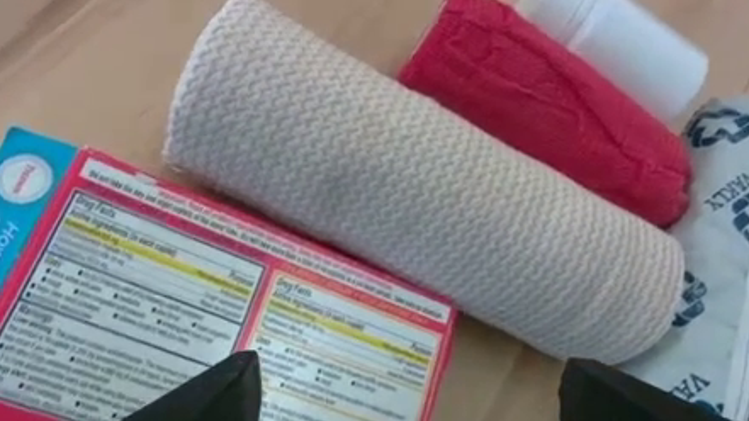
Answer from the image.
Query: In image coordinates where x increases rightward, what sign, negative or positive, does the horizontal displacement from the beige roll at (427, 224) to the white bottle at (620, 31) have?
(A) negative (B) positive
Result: B
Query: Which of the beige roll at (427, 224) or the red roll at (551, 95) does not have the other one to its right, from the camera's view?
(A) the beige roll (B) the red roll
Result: B
